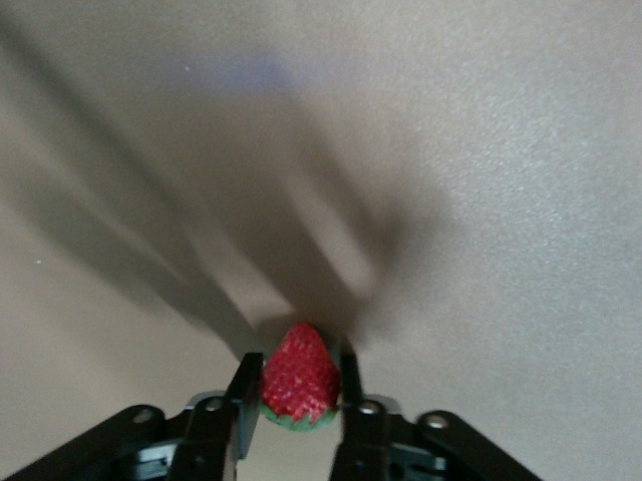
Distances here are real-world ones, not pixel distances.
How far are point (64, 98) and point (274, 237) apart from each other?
72 millimetres

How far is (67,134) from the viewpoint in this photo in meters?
0.115

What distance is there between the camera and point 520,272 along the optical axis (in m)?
0.125

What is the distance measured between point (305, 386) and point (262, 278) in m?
0.040

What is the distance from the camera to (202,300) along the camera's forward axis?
0.481ft

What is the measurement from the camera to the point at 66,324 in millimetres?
163

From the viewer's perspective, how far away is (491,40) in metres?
0.090

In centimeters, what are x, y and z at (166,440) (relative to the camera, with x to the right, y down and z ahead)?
(-4.4, 5.5, 10.8)

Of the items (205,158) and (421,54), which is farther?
(205,158)

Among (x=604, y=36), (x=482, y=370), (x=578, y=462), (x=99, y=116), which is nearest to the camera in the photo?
(x=604, y=36)

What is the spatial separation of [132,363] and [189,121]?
0.390 ft

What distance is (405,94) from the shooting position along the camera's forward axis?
99 millimetres

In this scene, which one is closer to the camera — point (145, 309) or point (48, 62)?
point (48, 62)

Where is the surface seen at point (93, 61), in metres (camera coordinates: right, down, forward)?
(-0.061, -0.049, 0.102)

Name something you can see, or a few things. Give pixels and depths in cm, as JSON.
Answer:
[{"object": "strawberry", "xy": [300, 379], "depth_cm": 13.5}]

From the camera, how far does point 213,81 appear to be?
0.334 feet

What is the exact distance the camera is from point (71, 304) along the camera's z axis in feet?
0.511

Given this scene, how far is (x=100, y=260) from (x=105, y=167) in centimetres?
3.9
